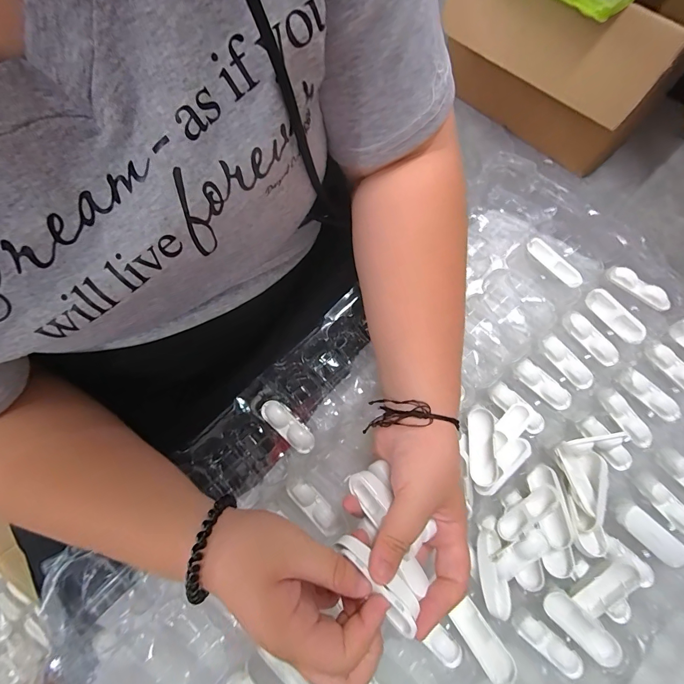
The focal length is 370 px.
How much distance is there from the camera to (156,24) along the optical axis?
0.509 feet

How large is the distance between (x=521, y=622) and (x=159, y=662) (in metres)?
0.30

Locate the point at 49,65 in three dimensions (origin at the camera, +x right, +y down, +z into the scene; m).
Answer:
(-0.121, -0.114, 0.151)

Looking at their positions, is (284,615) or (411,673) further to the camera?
(411,673)

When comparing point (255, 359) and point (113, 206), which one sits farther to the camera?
point (255, 359)

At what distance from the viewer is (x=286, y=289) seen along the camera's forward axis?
1.209 feet

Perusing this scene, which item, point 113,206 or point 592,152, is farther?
point 592,152

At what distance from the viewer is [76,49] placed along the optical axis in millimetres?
151

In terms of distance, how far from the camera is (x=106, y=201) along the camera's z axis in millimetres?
191

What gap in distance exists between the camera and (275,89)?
0.18 m

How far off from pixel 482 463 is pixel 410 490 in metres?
0.12

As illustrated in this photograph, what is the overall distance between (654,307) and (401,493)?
0.31m

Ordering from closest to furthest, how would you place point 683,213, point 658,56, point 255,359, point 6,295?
point 6,295, point 255,359, point 658,56, point 683,213

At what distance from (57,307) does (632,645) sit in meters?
0.49

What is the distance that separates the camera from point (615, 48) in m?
0.92

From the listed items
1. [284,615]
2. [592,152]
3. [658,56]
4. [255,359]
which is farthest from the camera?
[592,152]

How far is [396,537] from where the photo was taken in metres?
0.23

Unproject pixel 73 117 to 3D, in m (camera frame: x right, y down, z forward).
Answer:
(-0.125, -0.104, 0.170)

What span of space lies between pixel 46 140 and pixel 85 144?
1.5 centimetres

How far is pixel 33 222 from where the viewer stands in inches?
6.86

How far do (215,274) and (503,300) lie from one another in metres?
0.27

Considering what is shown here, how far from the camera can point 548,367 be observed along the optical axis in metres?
0.35

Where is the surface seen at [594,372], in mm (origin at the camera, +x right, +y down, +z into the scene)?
(238, 29, 344)
